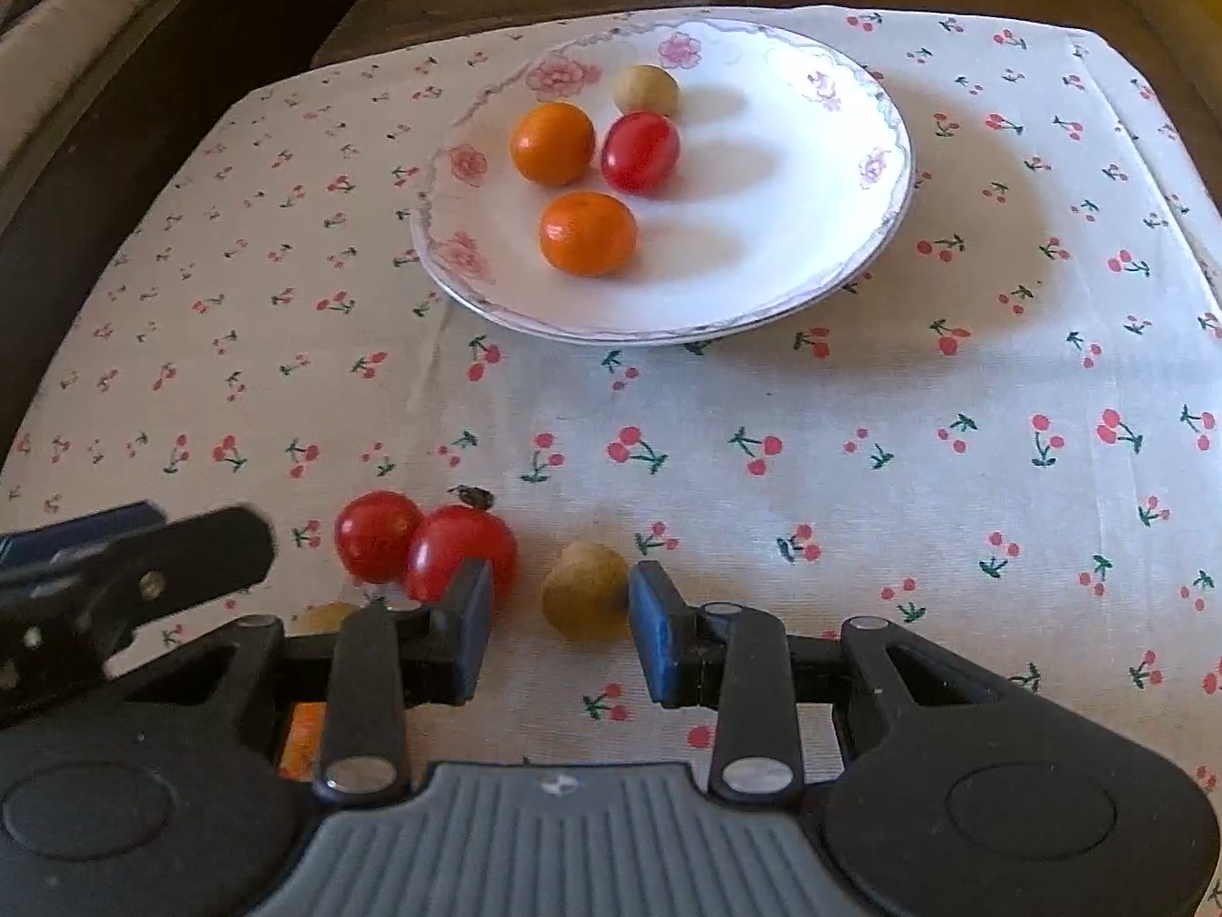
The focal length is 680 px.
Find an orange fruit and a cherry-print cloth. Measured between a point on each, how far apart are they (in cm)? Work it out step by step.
Orange fruit: pixel (589, 232), depth ~ 21.8 cm
Cherry-print cloth: pixel (1006, 445), depth ~ 17.2 cm
Offset across the image ~ 14.3 cm
Depth offset = 21.8 - 17.2 = 4.6 cm
Distance = sqrt(offset across the image**2 + depth offset**2) = sqrt(14.3**2 + 4.6**2) = 15.0 cm
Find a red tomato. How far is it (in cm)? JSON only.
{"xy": [639, 150], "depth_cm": 23.5}
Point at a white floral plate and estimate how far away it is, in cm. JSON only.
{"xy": [785, 191], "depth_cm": 23.3}
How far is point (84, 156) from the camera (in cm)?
33.7
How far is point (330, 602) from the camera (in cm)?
20.5
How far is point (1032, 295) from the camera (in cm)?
19.1
